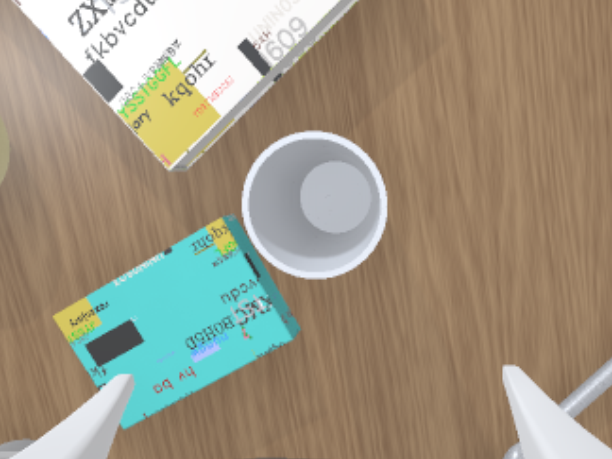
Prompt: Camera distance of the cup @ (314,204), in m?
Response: 0.366 meters

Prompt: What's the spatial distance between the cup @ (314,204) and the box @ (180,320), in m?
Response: 0.098 meters

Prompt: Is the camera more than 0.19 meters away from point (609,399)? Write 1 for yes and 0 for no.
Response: 1

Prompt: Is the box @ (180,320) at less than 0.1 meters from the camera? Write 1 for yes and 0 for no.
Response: 0

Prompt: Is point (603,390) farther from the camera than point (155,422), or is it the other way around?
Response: point (155,422)

